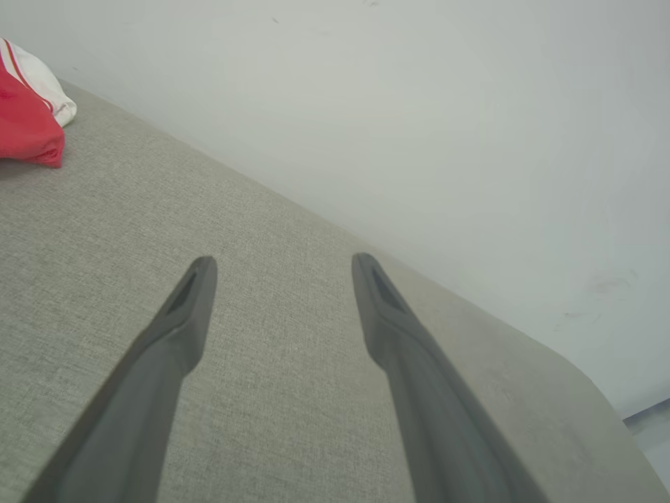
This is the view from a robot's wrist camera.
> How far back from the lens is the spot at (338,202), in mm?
660 mm.
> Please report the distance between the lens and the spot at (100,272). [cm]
About 21.3 cm.
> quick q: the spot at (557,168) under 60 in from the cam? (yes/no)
yes
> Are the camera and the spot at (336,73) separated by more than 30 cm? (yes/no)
yes
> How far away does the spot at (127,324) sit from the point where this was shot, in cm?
That's 20.1 cm.
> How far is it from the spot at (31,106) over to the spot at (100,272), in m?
~0.169 m
